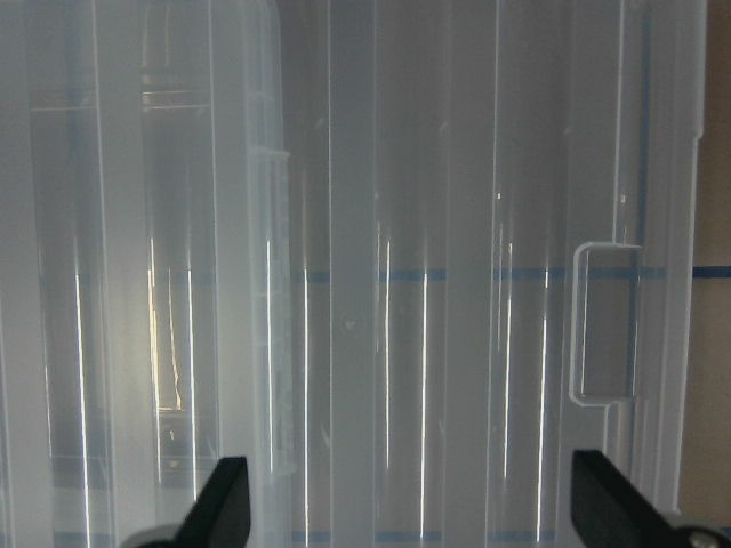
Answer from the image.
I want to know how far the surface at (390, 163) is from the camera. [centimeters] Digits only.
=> 45.3
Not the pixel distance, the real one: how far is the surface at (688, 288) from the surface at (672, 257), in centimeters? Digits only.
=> 3.1
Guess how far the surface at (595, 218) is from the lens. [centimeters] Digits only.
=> 45.5
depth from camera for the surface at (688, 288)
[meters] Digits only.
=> 0.460
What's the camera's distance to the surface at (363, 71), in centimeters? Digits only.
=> 44.6
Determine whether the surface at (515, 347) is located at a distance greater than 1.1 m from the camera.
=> no
